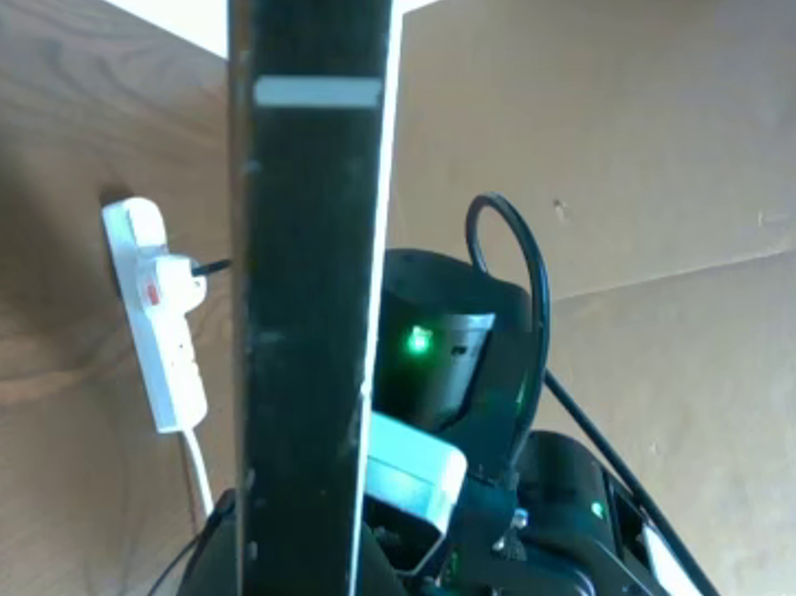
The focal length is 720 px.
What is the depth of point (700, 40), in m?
0.83
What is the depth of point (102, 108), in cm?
65.0
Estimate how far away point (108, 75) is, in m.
0.67
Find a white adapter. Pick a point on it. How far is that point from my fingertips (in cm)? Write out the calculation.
Where the fingertips would meet: pixel (290, 559), depth ≈ 9.5 cm
White adapter: pixel (163, 287), depth ≈ 59.0 cm
Forward = object depth − fingertip depth = 59.0 − 9.5 = 49.5 cm
Right of the fingertips ≈ -10.9 cm
Down from the fingertips ≈ -5.0 cm
Straight-line distance = √(forward² + right² + down²) = √(49.5² + (-10.9)² + (-5.0)²) = 50.9 cm
